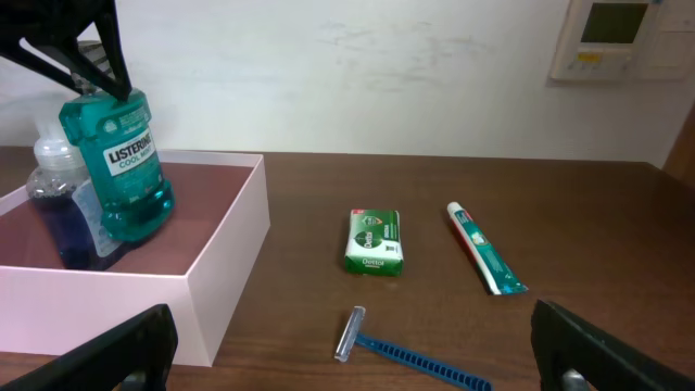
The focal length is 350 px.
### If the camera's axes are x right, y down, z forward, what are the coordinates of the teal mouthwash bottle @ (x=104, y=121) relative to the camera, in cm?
(-19.2, -5.9, 28.0)

